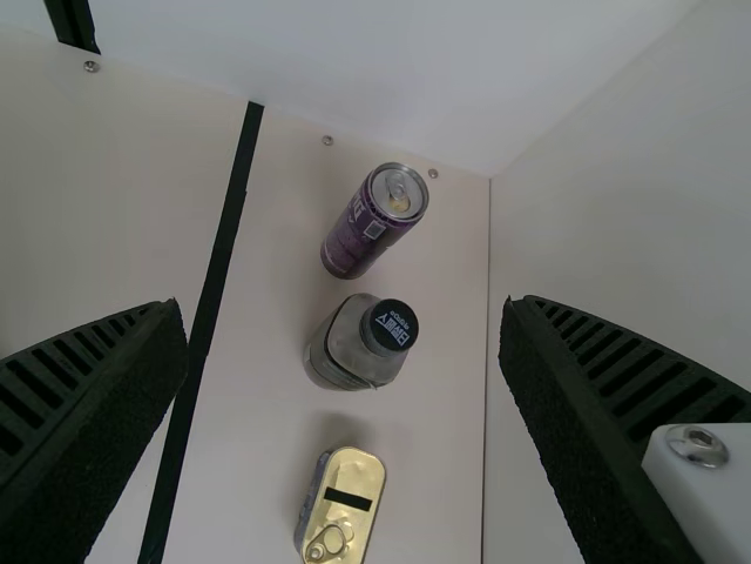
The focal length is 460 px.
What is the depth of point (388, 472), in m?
0.456
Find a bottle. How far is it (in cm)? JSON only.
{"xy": [358, 342], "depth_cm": 33.8}
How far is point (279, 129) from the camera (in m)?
0.529
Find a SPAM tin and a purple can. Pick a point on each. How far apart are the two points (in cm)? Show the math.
SPAM tin: pixel (339, 505), depth ≈ 38.9 cm
Purple can: pixel (372, 219), depth ≈ 37.7 cm
Difference across the image ≈ 24.2 cm
Depth difference = 38.9 - 37.7 = 1.2 cm
Distance = √(difference across the image² + depth difference²) = √(24.2² + 1.2²) = 24.2 cm
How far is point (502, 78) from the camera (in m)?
0.465
